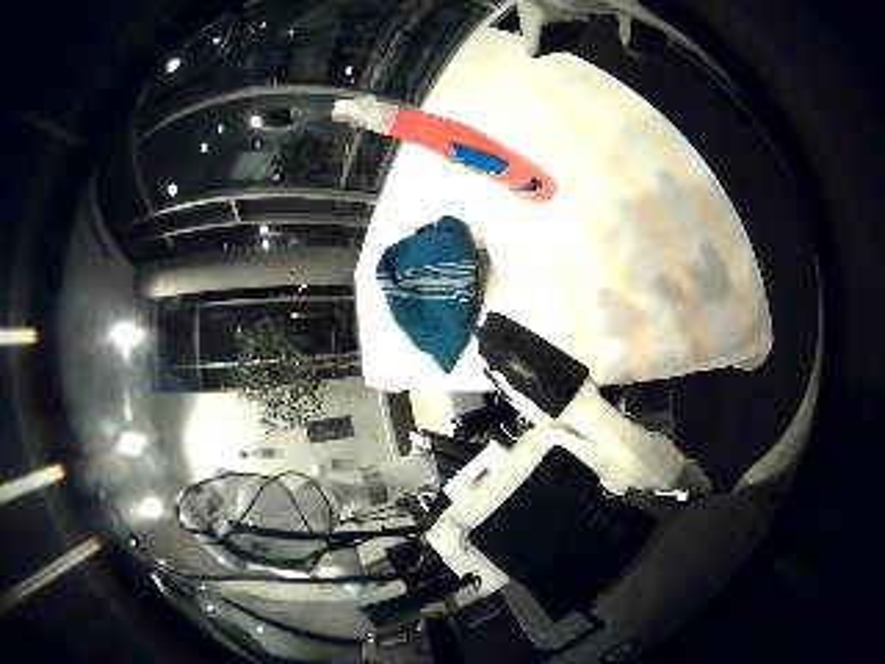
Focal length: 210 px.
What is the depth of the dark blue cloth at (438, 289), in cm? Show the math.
Real span: about 23.8 cm
Edge pixels: (412, 235), (466, 344)
Span in the image = sqrt((466 - 412)^2 + (344 - 235)^2) = 122 px
Depth = focal length * real span / span in the image = 210 * 23.8 / 122 = 41.0 cm
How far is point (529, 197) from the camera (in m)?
0.243
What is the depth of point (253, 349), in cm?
173.7
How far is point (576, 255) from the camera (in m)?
0.222
